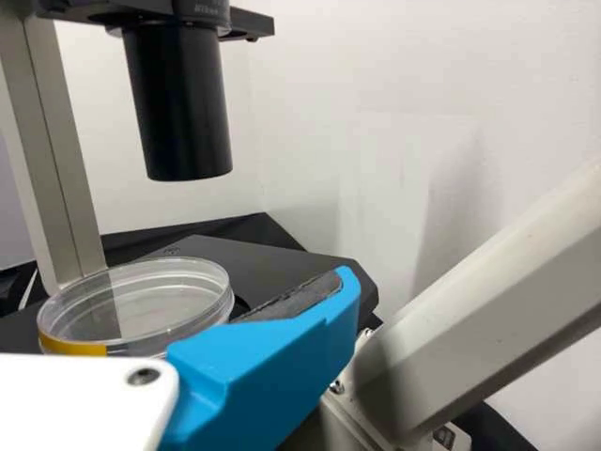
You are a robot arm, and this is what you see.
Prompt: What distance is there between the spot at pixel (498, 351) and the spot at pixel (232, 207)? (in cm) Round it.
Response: It comes to 109 centimeters.

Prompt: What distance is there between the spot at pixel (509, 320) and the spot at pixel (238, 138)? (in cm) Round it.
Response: It comes to 107 centimeters.

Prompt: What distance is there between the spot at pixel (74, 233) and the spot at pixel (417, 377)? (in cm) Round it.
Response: It comes to 28 centimeters.

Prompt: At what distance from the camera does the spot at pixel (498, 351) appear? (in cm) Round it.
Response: The camera is 15 centimeters from the spot at pixel (498, 351).

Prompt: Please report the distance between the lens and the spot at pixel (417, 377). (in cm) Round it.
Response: Close to 17 centimeters.

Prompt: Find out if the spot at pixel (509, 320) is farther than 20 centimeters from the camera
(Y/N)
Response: N

